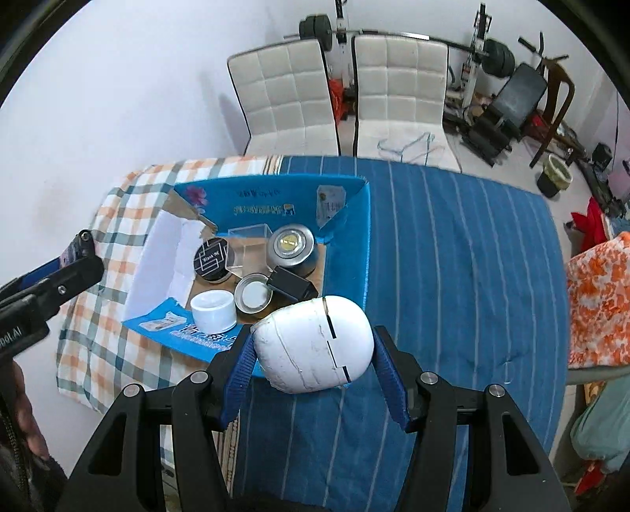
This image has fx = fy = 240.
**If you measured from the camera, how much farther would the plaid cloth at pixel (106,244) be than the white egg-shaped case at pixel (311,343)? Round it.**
37 centimetres

